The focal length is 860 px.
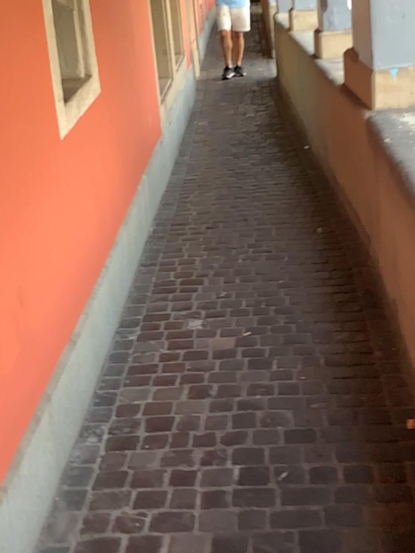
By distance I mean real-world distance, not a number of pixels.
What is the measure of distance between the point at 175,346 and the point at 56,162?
93 cm

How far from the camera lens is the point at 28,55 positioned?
96.6 inches

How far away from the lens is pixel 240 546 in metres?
2.23

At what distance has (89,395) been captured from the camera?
2.91m

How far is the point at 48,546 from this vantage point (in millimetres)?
2286

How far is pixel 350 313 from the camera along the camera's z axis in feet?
11.5

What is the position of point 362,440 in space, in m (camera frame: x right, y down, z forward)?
(0.47, 0.49, 2.63)

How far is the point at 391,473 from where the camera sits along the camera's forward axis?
2.46 meters

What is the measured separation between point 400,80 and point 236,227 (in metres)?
1.20

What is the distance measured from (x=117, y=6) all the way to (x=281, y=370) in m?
2.11

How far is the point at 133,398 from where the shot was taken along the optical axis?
299cm

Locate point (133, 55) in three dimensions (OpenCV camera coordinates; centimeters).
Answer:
(-40, -119, 460)

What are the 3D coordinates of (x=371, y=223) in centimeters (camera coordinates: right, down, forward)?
(72, -23, 379)

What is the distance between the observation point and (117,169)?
156 inches

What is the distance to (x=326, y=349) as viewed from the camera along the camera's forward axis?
127 inches
